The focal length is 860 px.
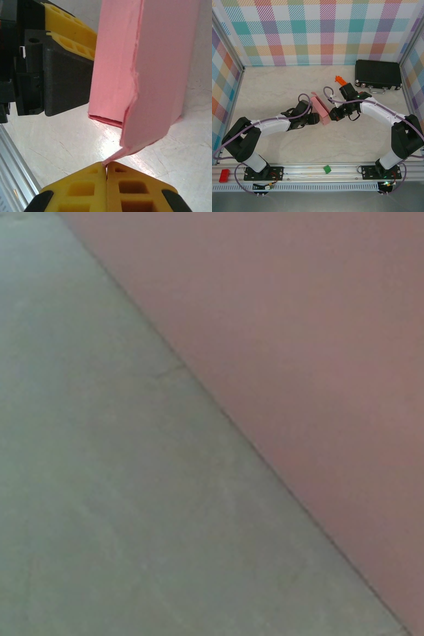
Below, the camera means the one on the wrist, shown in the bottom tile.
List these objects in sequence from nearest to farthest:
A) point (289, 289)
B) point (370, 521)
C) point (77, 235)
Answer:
1. point (289, 289)
2. point (370, 521)
3. point (77, 235)

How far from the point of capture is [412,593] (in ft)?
0.40

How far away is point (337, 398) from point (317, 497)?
3.3 centimetres

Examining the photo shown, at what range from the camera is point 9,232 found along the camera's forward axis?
136 mm

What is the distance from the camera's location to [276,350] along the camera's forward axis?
104 mm

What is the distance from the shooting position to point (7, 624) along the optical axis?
12.6cm

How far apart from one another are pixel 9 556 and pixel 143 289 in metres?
0.04

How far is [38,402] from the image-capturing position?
13.2 cm

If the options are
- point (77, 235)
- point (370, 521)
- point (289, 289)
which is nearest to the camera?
point (289, 289)

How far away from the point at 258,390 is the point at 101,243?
33 millimetres

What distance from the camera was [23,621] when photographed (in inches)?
4.98

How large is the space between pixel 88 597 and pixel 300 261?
0.217 ft

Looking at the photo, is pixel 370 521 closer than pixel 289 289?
No

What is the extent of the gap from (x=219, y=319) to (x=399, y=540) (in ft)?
0.12

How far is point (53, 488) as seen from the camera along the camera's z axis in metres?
0.13

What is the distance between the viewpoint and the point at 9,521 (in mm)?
129

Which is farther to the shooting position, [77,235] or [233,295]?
[77,235]

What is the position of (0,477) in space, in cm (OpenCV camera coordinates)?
(-2.9, 0.8, 12.9)

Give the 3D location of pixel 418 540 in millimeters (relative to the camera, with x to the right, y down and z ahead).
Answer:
(26, 15, 107)

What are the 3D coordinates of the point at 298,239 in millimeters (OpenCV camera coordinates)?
(8, -17, 82)

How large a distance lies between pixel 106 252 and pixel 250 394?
30 mm

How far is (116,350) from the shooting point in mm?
136
